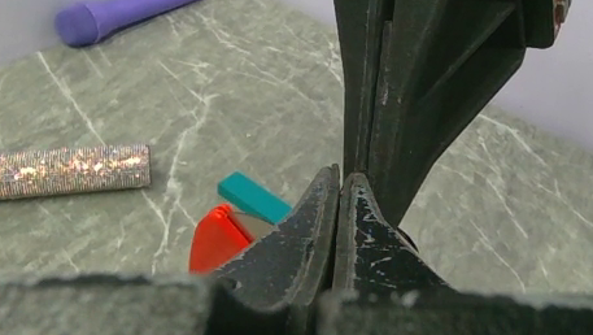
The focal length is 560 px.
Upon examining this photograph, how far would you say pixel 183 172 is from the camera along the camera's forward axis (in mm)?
559

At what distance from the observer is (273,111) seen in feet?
2.107

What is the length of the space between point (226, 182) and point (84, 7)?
306mm

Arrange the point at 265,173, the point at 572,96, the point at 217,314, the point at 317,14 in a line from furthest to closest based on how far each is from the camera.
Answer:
the point at 317,14, the point at 572,96, the point at 265,173, the point at 217,314

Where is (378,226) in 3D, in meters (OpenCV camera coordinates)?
(0.015, 0.011, 0.103)

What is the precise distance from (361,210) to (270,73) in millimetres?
602

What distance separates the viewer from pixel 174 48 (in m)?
0.718

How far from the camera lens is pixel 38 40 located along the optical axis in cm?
68.1

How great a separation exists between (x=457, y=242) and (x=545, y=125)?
0.285m

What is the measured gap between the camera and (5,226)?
0.494m

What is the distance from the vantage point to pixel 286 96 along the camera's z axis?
2.179 ft

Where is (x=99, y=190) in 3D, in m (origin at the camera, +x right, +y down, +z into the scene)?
(-0.171, 0.019, 0.521)

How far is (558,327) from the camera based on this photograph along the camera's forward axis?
3.2 centimetres

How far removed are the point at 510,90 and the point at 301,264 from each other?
27.46 inches

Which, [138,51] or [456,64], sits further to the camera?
[138,51]

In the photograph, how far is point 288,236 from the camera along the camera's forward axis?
0.099 metres

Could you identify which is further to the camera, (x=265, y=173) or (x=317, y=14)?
(x=317, y=14)

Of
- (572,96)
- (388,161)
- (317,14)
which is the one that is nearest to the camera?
(388,161)

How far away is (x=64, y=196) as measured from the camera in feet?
1.713

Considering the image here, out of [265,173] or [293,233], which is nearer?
[293,233]

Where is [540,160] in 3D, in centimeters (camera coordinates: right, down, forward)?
(28.3, -0.7, 62.3)

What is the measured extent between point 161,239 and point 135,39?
1.076ft

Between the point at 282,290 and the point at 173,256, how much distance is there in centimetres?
42.4
